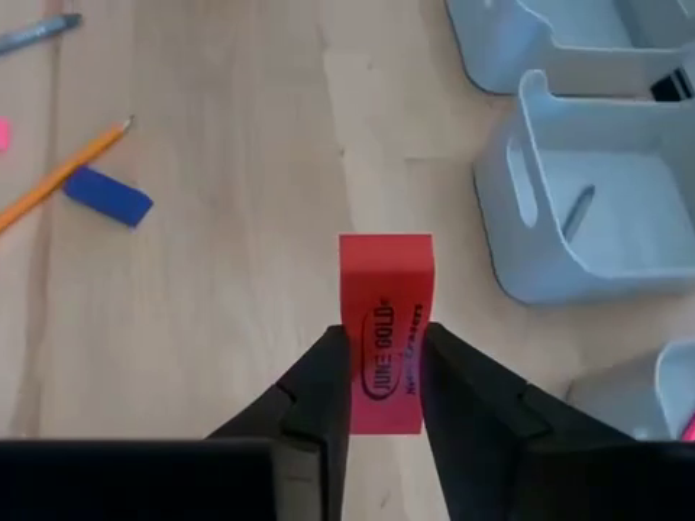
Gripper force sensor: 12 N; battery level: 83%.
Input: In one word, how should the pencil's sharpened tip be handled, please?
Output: Carefully
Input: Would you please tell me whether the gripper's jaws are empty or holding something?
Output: Holding something
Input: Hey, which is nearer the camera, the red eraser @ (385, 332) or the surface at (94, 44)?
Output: Checking the red eraser @ (385, 332) against the surface at (94, 44), the one with less depth is the red eraser @ (385, 332).
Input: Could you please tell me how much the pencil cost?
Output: I can't tell what the pencil cost from a photo.
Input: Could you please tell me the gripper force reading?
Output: The gripper force reading is 12 N.
